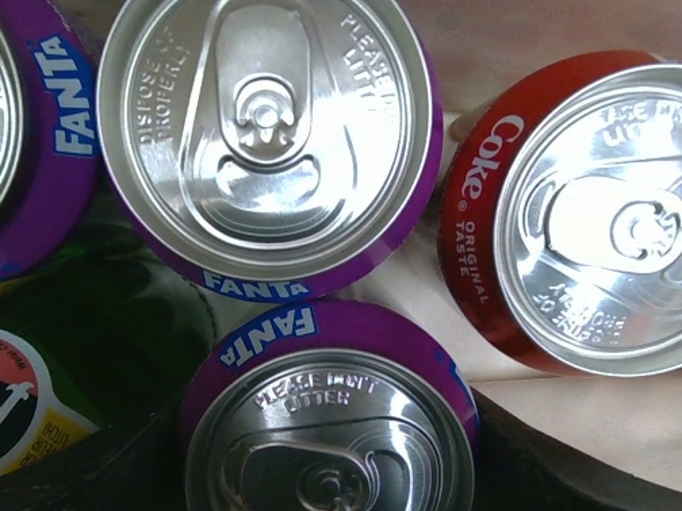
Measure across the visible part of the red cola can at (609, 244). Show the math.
True span ≈ 5.7 cm
Edges: (609, 52), (609, 375)
Apparent span = 375 - 52 = 323 px
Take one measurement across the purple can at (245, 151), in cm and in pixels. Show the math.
True span ≈ 5.6 cm
Edges: (104, 151), (440, 151)
Apparent span = 440 - 104 = 336 px
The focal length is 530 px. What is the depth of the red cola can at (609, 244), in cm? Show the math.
Depth = focal length * true span / apparent span = 530 * 5.7 / 323 = 9.4 cm
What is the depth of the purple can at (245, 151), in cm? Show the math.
Depth = focal length * true span / apparent span = 530 * 5.6 / 336 = 8.8 cm
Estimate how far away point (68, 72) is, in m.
0.093
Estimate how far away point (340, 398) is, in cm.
8.9
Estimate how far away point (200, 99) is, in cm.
8.3
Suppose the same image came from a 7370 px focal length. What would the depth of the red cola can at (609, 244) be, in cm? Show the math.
Depth = focal length * true span / apparent span = 7370 * 5.7 / 323 = 130.1 cm
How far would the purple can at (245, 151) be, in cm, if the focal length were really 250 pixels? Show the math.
Depth = focal length * true span / apparent span = 250 * 5.6 / 336 = 4.2 cm
